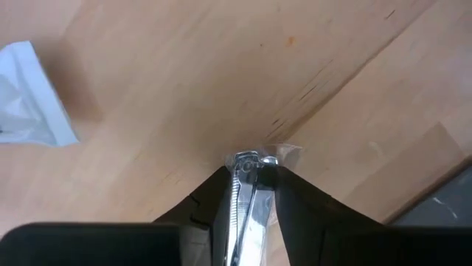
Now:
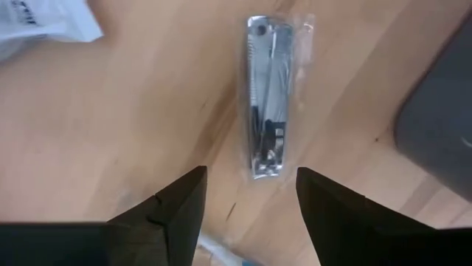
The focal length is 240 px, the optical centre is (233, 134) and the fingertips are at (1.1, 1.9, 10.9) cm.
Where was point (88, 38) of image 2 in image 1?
[61, 143]
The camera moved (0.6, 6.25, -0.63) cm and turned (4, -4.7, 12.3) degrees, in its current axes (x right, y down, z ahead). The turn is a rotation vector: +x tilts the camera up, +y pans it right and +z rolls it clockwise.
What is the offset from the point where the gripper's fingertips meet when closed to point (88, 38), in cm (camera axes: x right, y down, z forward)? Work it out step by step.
Match in image 1: (61, 143)
Lens distortion: small
Corrected for the turn = (61, 143) rotated by (-4, 4.7, -12.3) degrees = (95, 192)
Shift in y = 192 − 38 = 154 px
Pixels from centre = 192 − 134 = 58 px
Depth = (focal length × move down − pixels from centre × move ahead) / shift = (240 × 6.25 − 58 × (-0.63)) / 154 = (1500 − (-36.54)) / 154 = 1536.54 / 154 = 10.0 cm
Right of the camera = (x − centre x) × depth / focal length = (88 − 233) × 10.0 / 240 = -6.0 cm
Down from the camera = (y − centre y) × depth / focal length = (38 − 134) × 10.0 / 240 = -4.0 cm
From the fingertips = (right, down, depth) − fingertips = (-6.0, -4.0, 10.0) − (1.1, 1.9, 10.9) = (-7.1, -5.9, -0.9) cm
Between the fingers? no
